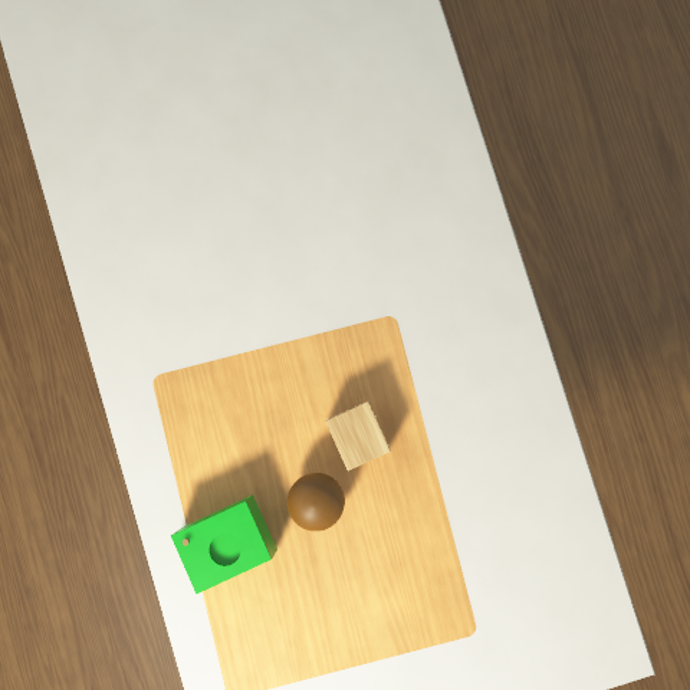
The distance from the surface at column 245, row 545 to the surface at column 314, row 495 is 9.7cm.
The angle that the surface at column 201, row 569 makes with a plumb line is 90°.
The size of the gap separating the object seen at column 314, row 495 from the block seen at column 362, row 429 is 1.9cm.
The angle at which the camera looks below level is 86°.
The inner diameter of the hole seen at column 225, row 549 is 3.6cm.
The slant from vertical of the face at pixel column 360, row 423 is 90°.
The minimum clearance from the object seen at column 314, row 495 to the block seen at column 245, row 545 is 3.6cm.
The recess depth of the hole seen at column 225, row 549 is 0.9cm.
